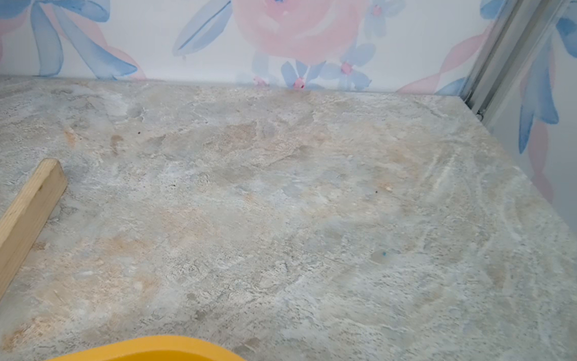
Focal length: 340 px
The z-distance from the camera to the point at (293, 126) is 0.369 m.
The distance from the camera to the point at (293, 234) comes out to 0.259 m.
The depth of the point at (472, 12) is 0.443 m.
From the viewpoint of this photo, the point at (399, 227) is 0.284 m away.
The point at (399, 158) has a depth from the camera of 0.353 m.
